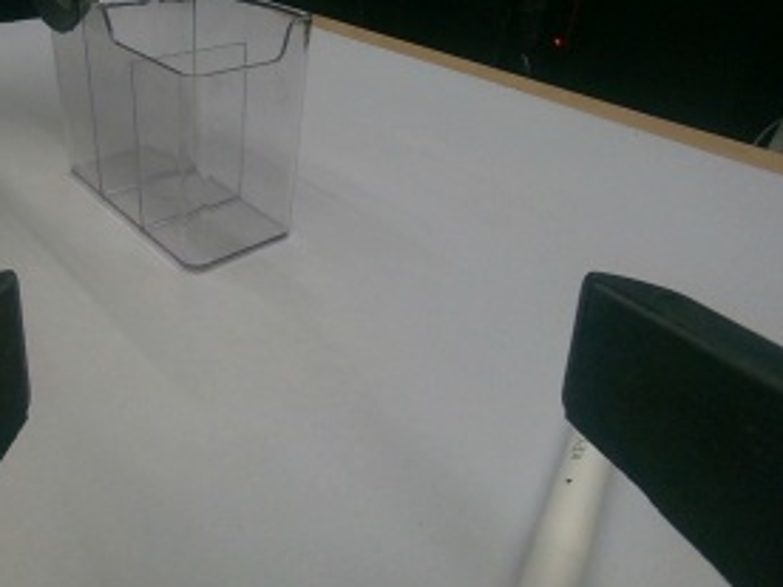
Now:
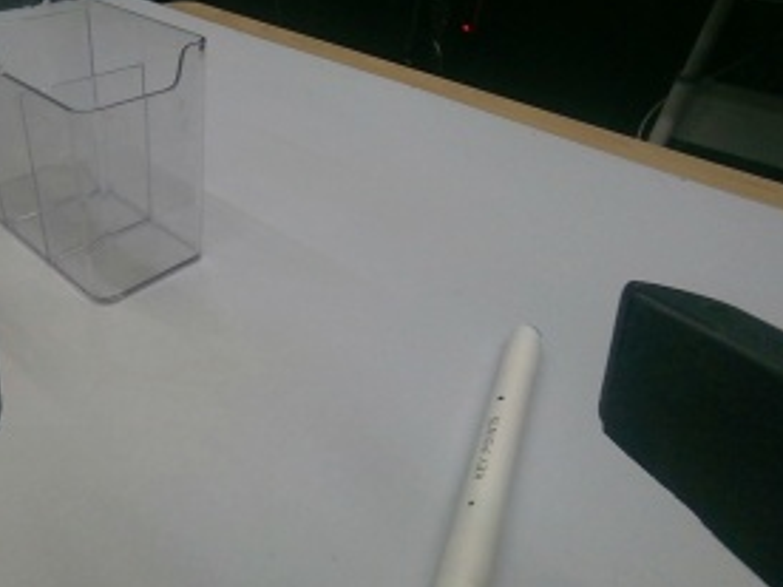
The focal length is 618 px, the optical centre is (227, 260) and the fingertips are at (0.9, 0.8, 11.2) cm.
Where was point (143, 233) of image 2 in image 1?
[233, 210]
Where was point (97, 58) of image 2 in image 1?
[201, 37]
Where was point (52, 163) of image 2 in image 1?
[152, 138]
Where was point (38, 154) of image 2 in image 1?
[142, 127]
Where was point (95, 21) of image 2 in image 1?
[200, 4]
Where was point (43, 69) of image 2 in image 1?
[149, 48]
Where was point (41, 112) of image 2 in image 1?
[151, 78]
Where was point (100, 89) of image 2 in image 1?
[204, 61]
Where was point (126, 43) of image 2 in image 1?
[229, 24]
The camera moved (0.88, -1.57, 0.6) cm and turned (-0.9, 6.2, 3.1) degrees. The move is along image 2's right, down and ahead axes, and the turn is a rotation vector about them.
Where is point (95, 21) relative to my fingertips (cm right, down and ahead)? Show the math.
Match in image 1: (200, 4)
Lens distortion: small
With the camera's turn undone = (200, 4) rotated by (0.9, -6.2, -3.1) degrees = (118, -7)
Shift in y = -7 - 21 = -28 px
Pixels from centre = -7 - 260 = -267 px
Depth = (focal length * move down - pixels from centre * move ahead) / shift = (618 * (-1.57) - (-267) * 0.6) / (-28) = (-970.26 - (-160.2)) / (-28) = -810.06 / (-28) = 28.9 cm
Right of the camera = (x - centre x) * depth / focal length = (95 - 227) * 28.9 / 618 = -6.2 cm
Down from the camera = (y - centre y) * depth / focal length = (21 - 260) * 28.9 / 618 = -11.2 cm
From the fingertips = (right, down, depth) - fingertips = (-6.2, -11.2, 28.9) - (0.9, 0.8, 11.2) = (-7.1, -12.0, 17.7) cm
Is that point where the fingertips would close? no
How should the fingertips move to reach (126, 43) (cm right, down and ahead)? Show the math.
Match in image 1: (229, 24)
Lens distortion: small
With the camera's turn undone = (229, 24) rotated by (0.9, -6.2, -3.1) degrees = (148, 13)
Shift in y = 13 - 43 = -30 px
Pixels from centre = 13 - 260 = -247 px
Depth = (focal length * move down - pixels from centre * move ahead) / shift = (618 * (-1.57) - (-247) * 0.6) / (-30) = (-970.26 - (-148.2)) / (-30) = -822.06 / (-30) = 27.4 cm
Right of the camera = (x - centre x) * depth / focal length = (126 - 227) * 27.4 / 618 = -4.5 cm
Down from the camera = (y - centre y) * depth / focal length = (43 - 260) * 27.4 / 618 = -9.6 cm
From the fingertips = (right, down, depth) - fingertips = (-4.5, -9.6, 27.4) - (0.9, 0.8, 11.2) = (-5.4, -10.4, 16.2) cm
Is that point where the fingertips would close? no
